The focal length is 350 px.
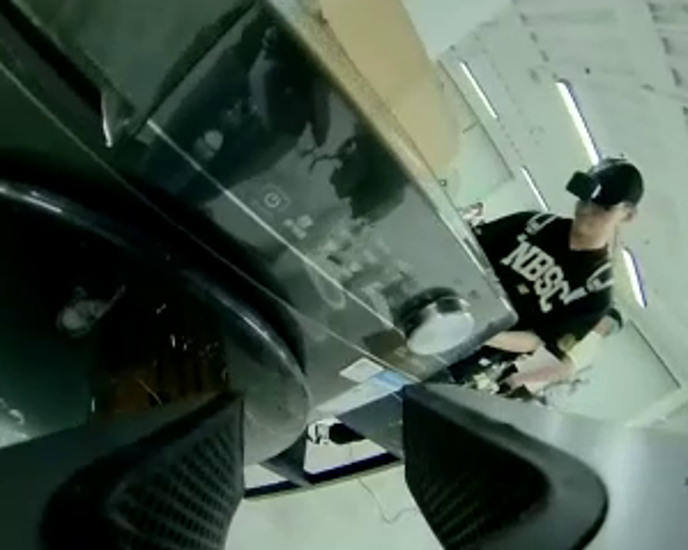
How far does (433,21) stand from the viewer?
1.132m

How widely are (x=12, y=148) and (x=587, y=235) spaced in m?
1.246

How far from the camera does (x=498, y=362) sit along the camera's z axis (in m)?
1.134

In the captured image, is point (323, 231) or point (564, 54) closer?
point (323, 231)

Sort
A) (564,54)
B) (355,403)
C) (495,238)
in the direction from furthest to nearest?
(564,54)
(495,238)
(355,403)

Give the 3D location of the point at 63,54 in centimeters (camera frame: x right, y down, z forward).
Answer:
(-15.4, -11.7, 13.1)

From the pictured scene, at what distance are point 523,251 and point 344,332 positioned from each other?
1.002 m

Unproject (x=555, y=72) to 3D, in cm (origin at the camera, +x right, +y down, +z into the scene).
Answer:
(227.1, -204.1, 297.9)

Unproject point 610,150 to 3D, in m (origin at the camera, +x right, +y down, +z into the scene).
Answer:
(2.836, -1.208, 3.037)

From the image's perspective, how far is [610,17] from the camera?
1.731 m

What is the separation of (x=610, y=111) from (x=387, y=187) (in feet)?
12.154

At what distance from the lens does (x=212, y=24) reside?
0.136 metres

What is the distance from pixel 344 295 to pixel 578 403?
5.825 metres

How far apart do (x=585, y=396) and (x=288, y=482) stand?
5165 millimetres

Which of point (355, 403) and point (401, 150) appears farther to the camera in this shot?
point (355, 403)

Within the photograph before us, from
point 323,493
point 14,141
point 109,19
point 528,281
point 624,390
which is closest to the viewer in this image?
point 109,19

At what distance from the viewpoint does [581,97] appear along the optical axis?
114.31 inches

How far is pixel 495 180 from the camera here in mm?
5607

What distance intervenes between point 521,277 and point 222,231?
1086 millimetres

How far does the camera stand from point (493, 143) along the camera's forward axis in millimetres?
5199

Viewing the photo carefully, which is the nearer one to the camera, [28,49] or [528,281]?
[28,49]

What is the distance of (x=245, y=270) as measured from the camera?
0.797ft

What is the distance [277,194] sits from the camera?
204 mm
